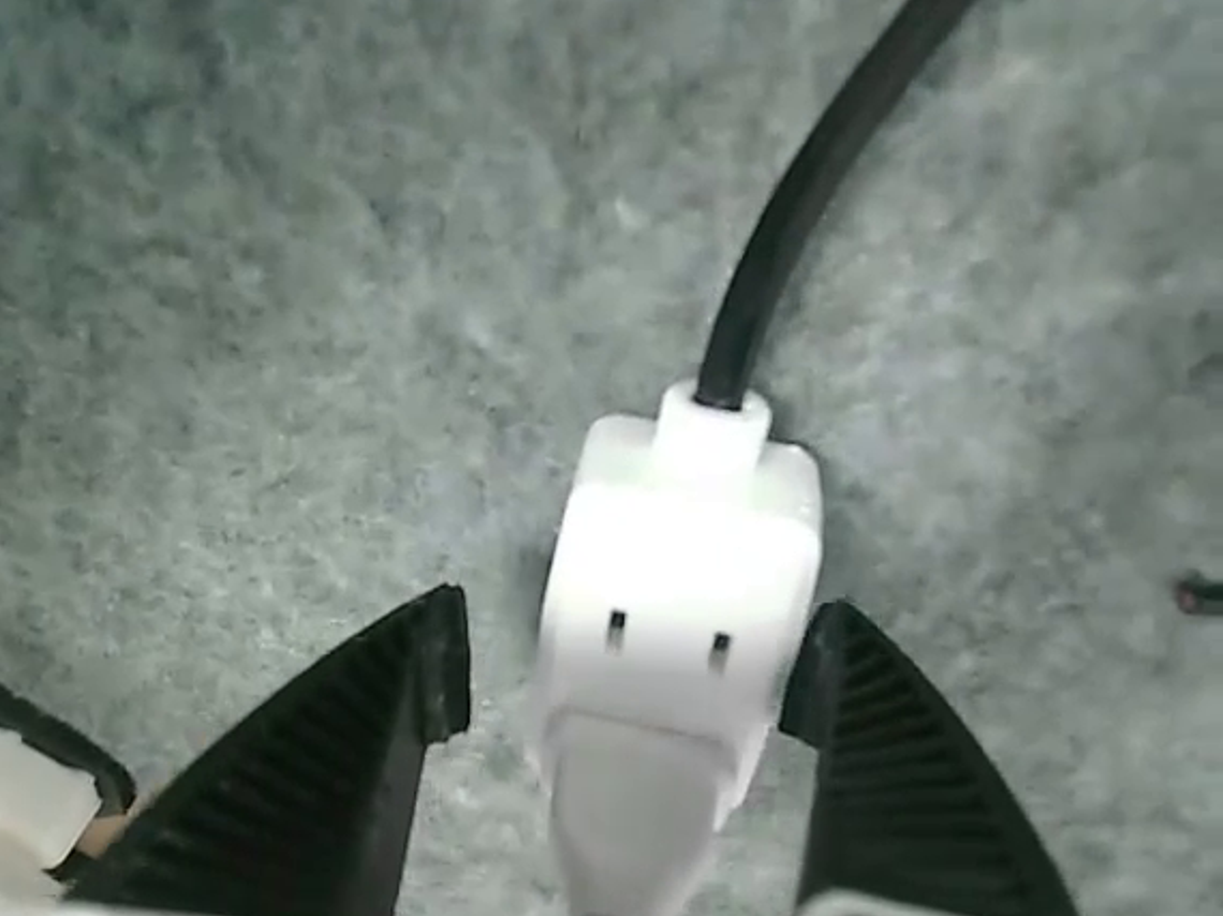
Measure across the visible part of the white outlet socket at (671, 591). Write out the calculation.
Actual span ≈ 3.4 cm
Edges: (553, 565), (806, 622)
Span in pixels = √((806 − 553)² + (622 − 565)²) = 259 px
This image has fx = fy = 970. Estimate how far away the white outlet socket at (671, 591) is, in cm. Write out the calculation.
Distance from the camera = focal length × actual span / span in pixels = 970 × 3.4 / 259 = 12.7 cm
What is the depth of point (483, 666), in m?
0.165
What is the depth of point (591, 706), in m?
0.132
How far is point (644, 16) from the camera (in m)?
0.103
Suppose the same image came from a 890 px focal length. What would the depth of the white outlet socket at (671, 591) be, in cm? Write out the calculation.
Distance from the camera = focal length × actual span / span in pixels = 890 × 3.4 / 259 = 11.7 cm
